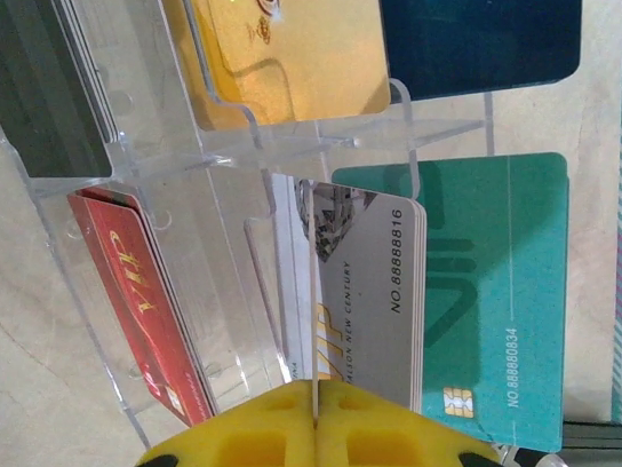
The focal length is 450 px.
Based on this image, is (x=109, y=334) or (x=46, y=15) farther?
(x=109, y=334)

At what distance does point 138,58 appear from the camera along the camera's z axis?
15.0 cm

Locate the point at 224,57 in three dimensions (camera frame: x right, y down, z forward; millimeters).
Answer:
(-20, -40, 102)

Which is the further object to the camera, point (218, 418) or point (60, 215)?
point (60, 215)

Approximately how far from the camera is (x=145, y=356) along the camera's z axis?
16.0cm

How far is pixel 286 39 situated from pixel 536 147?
0.705 feet

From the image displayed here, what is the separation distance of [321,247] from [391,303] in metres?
0.02

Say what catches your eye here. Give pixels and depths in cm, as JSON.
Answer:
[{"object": "red card", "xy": [141, 305], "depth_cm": 13.8}]

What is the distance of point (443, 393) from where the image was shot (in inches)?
5.21

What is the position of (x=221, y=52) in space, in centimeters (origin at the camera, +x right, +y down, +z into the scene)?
(-2.0, -4.1, 10.2)

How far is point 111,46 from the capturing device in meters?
0.14

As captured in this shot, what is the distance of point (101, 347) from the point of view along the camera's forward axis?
16.8 centimetres

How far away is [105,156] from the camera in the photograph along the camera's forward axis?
0.11 metres

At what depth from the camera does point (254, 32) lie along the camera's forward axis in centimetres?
9.7

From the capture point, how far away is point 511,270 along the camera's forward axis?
10.9 centimetres

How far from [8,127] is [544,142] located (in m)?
0.26

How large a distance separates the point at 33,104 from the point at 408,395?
118 millimetres

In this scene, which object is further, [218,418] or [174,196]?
[174,196]
